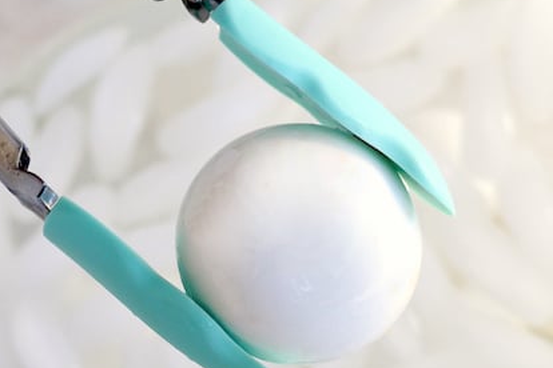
The real-world width of the white egg located at <301, 242> is close to 4.4 centimetres.
